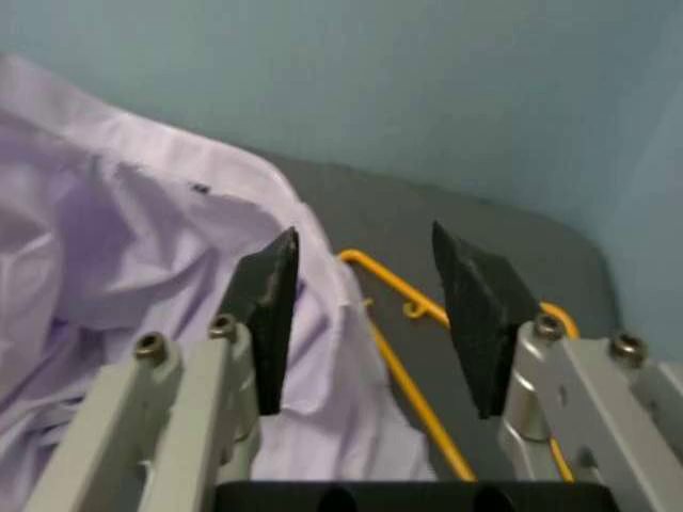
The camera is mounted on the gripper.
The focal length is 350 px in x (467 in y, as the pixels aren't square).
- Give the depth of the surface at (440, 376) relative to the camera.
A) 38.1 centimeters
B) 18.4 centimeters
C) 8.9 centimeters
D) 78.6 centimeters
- A) 38.1 centimeters
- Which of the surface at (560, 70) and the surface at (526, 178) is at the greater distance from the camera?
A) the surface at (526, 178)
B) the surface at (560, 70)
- A) the surface at (526, 178)
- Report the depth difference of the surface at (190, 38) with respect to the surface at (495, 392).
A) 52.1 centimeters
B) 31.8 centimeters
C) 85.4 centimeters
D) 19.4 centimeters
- A) 52.1 centimeters
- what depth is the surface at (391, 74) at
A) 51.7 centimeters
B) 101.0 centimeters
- A) 51.7 centimeters
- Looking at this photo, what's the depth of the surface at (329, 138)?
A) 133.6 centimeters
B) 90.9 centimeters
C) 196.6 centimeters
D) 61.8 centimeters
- D) 61.8 centimeters
